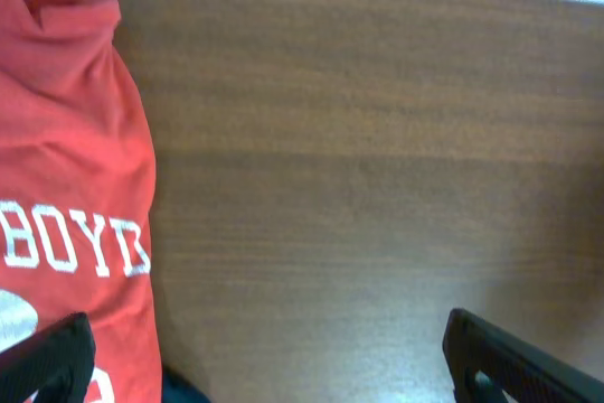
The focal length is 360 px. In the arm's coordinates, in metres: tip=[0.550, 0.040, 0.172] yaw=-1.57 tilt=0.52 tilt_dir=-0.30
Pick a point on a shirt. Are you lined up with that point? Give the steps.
Shirt: at (36, 168)
Going straight down, the gripper lands at: (229, 256)
Error right in the picture: about -0.119 m
Error up in the picture: about 0.057 m
Picture right, in the arm's axes = (cos(yaw), sin(yaw)) = (cos(-1.57), sin(-1.57)) = (0.001, -1.000)
Picture up, in the arm's axes = (-sin(yaw), cos(yaw)) = (1.000, 0.001)
Move = error right * picture right + error up * picture up = -0.119 * (0.001, -1.000) + 0.057 * (1.000, 0.001) = (0.057, 0.119) m
New position = tip + move = (0.550, 0.040) + (0.057, 0.119) = (0.607, 0.159) m
Distance to move = sqrt(0.057^2 + 0.119^2) = 0.132 m
Lined up (within 0.02 m)? 0.132 >= 0.02, so no
